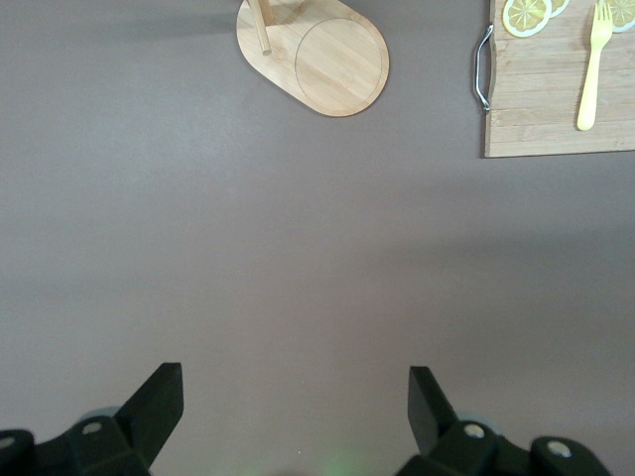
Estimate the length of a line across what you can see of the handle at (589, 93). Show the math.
Actual size ~ 10.0 cm
Endpoints: (584, 129), (596, 51)
Size in pixels = sqrt((596 - 584)**2 + (129 - 51)**2) = 79 px
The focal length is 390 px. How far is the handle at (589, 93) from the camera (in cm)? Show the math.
Depth = focal length * actual size / size in pixels = 390 * 10.0 / 79 = 49.4 cm
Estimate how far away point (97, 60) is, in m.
0.53
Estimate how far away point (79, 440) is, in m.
0.10
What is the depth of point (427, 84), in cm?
53.8
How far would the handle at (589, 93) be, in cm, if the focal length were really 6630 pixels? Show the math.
Depth = focal length * actual size / size in pixels = 6630 * 10.0 / 79 = 839.2 cm
